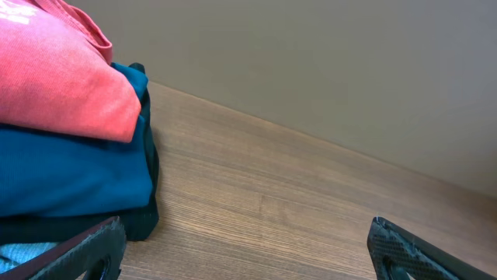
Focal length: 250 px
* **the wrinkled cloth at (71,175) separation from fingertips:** 15.8 cm
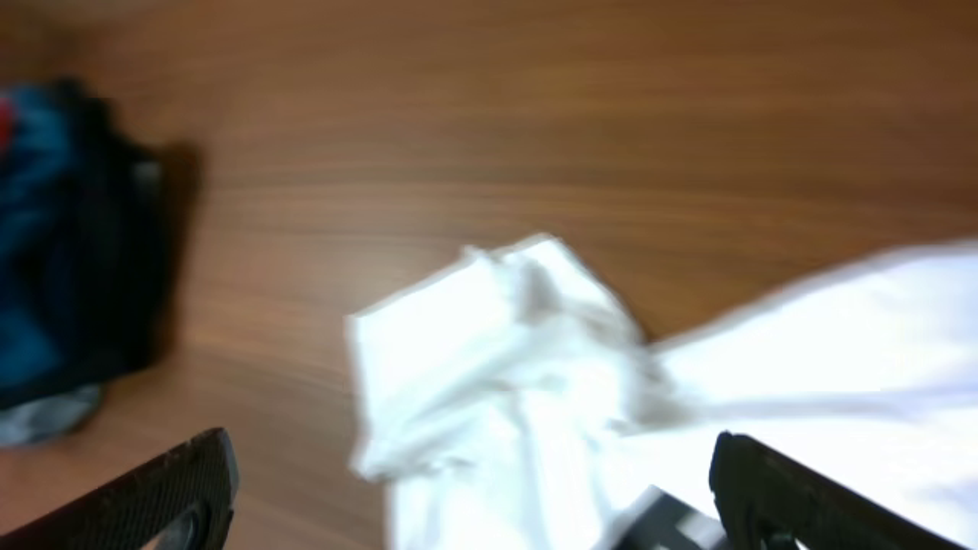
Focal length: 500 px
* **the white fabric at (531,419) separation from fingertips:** 17.8 cm
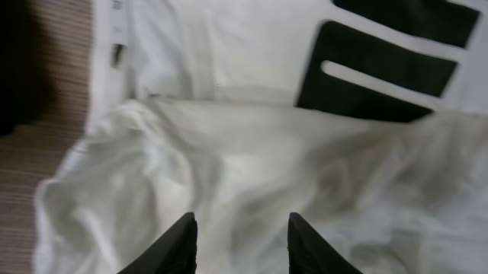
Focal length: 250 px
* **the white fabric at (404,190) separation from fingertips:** 11.4 cm
